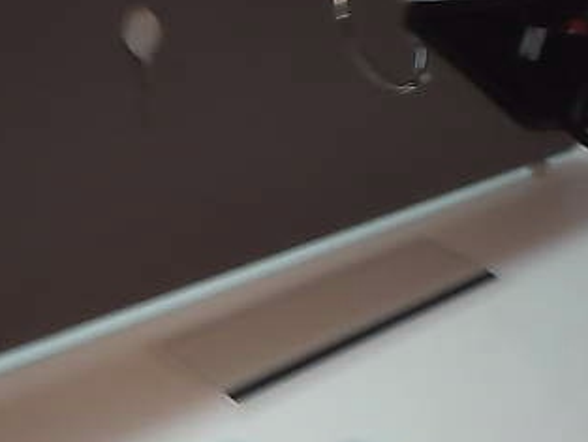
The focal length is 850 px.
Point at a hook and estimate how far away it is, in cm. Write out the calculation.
Position in the image: (141, 32)
Edges: (124, 14), (159, 49)
Size in pixels = √((159 - 124)² + (49 - 14)²) = 49 px
Real size ≈ 3.7 cm
Depth = focal length × real size / size in pixels = 850 × 3.7 / 49 = 64.2 cm
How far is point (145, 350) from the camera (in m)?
0.711
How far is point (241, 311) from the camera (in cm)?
77.7
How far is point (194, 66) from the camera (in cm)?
65.7
